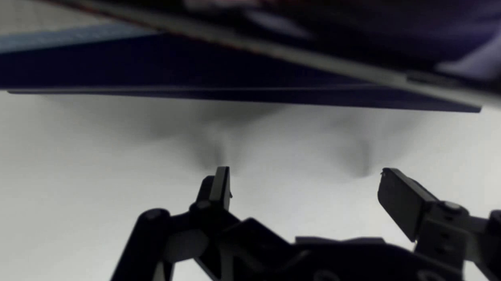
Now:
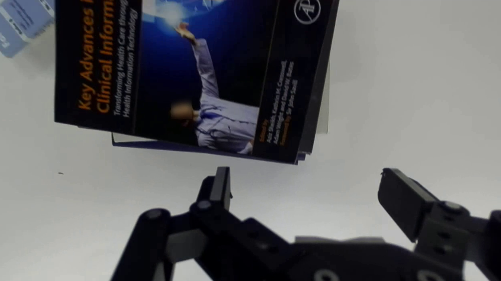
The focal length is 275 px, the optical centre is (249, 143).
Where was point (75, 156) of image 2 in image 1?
out of view
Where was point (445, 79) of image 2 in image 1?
out of view
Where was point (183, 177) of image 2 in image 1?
[196, 137]
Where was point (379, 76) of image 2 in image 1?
out of view
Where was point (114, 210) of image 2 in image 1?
[59, 252]
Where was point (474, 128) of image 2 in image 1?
out of view
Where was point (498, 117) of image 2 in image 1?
out of view
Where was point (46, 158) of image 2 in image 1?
out of view
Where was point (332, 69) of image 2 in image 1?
out of view
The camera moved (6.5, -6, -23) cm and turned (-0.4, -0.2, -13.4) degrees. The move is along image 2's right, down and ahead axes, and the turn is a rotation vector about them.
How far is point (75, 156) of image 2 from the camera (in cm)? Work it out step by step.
Same point in image 1: out of view, so can't triangulate
Estimated depth: about 38.9 cm
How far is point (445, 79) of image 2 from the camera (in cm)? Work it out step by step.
Same point in image 1: out of view, so can't triangulate
Estimated depth: about 34.4 cm
